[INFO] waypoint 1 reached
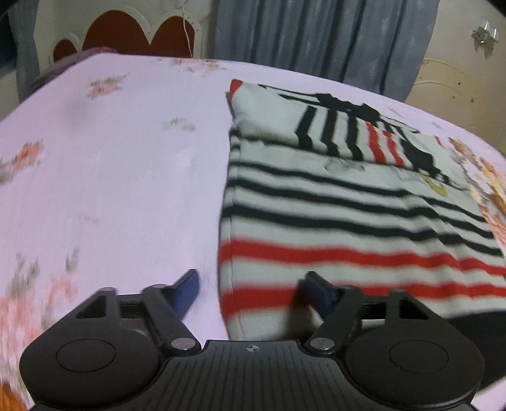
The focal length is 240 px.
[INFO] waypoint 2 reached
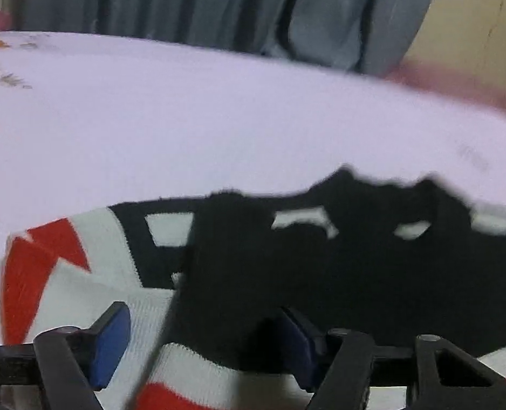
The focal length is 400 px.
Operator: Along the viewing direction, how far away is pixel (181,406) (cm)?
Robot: 11.8 centimeters.
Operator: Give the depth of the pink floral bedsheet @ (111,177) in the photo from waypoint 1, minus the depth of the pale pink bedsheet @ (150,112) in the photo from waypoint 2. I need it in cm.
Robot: -6.5 centimeters.
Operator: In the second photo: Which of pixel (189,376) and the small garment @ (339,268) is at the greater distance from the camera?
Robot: The small garment @ (339,268).
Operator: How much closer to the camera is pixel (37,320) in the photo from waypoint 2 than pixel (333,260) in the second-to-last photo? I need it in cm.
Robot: 4.6 centimeters.
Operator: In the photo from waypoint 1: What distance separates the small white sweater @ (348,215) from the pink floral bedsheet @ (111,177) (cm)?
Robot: 23.1 centimeters.
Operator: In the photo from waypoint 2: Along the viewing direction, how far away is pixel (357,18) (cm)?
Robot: 142.1 centimeters.
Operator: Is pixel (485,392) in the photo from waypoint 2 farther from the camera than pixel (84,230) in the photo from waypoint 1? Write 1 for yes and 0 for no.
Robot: 0
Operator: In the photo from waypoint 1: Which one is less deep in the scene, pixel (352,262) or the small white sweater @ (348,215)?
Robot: Pixel (352,262).
